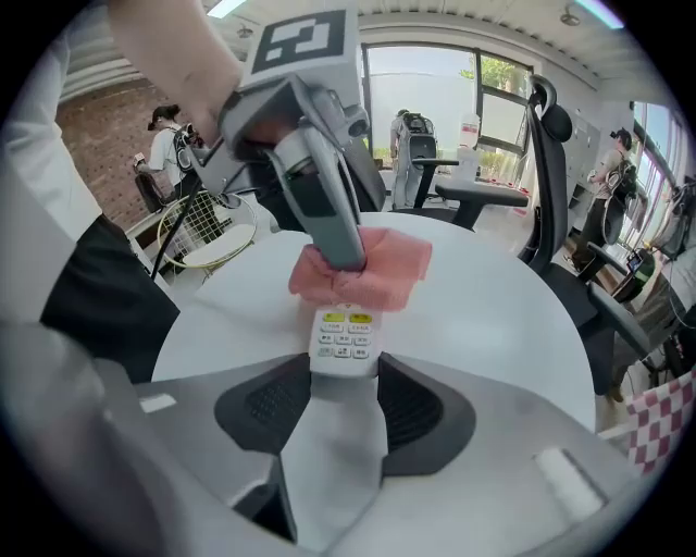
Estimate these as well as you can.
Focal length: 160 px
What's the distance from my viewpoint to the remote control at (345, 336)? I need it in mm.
The camera is 110 millimetres from the remote control at (345, 336).
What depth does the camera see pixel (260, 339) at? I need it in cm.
About 14.0 centimetres from the camera.
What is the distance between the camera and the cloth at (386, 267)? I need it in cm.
11.5 centimetres or so.
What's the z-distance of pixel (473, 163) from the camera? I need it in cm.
Roughly 159.5 centimetres.
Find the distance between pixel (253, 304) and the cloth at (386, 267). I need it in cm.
approx 15.2 centimetres
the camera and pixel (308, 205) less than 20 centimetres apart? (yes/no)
yes
